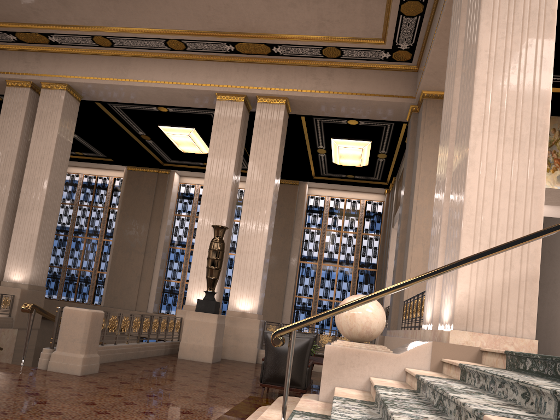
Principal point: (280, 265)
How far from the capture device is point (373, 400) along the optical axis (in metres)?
3.79

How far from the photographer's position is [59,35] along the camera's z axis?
11889 mm

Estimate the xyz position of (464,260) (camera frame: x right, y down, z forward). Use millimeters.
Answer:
(1437, -41, 3750)

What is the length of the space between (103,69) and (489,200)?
1104cm

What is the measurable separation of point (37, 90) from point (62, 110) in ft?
3.99

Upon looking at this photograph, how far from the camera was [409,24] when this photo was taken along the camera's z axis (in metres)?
9.73

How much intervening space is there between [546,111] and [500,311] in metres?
1.91

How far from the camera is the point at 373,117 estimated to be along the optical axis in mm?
12107

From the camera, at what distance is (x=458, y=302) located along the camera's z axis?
435 cm

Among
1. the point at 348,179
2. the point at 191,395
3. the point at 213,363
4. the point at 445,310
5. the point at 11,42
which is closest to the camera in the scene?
the point at 445,310

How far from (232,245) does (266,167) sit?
306 inches

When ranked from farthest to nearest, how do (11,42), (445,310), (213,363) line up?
(11,42) → (213,363) → (445,310)

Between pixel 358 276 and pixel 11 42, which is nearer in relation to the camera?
pixel 11 42

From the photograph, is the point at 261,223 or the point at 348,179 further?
the point at 348,179

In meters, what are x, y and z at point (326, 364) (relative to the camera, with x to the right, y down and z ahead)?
(0.42, 0.91, 4.40)

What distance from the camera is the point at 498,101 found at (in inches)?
179

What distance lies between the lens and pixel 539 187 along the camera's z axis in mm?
4396

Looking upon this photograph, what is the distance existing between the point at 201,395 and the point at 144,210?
14560 mm

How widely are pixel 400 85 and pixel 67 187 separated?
1487cm

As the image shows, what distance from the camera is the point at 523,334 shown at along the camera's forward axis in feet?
13.9

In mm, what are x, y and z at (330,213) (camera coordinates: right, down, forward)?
(1961, -2028, 18679)

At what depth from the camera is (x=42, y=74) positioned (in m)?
12.5

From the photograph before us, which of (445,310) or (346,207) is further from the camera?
(346,207)
